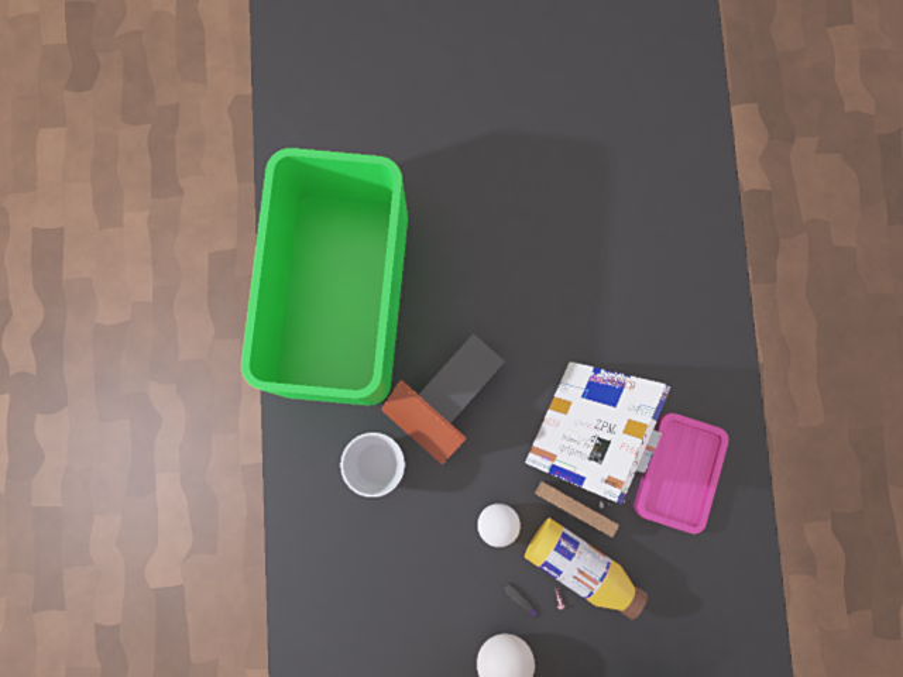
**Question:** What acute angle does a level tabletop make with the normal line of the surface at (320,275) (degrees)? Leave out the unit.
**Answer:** 90

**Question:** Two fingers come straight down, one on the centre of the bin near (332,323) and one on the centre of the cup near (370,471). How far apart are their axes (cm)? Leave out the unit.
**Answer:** 18

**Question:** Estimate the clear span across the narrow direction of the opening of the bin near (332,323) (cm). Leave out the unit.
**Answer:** 11

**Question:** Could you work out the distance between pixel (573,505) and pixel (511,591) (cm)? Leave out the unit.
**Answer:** 11

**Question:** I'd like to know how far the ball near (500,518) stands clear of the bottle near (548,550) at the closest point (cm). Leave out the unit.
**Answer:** 2

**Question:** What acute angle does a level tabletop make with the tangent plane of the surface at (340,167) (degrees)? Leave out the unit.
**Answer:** 89

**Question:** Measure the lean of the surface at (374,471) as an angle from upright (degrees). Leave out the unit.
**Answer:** 90

